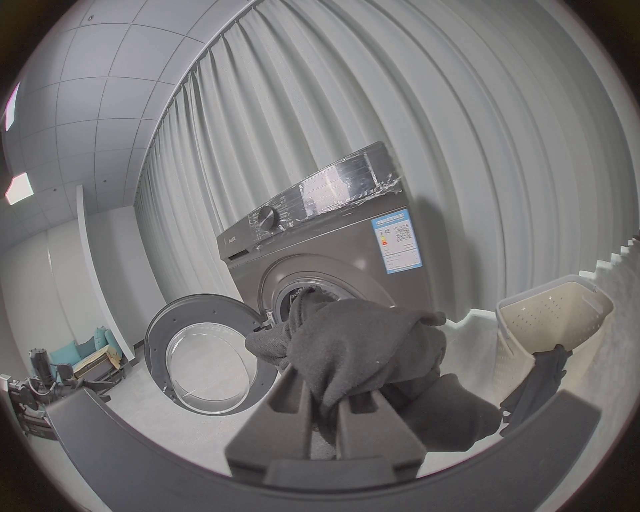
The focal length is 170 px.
1. Which has the larger distance to the camera, the surface at column 209, row 116 or the surface at column 456, row 221?
A) the surface at column 456, row 221 B) the surface at column 209, row 116
B) the surface at column 209, row 116
2. Is the surface at column 165, row 244 less than 100 centimetres from the camera?
A) Yes B) No
B) No
3. How far does the camera sit from the surface at column 349, row 274?
A) 24 centimetres B) 37 centimetres C) 16 centimetres
B) 37 centimetres
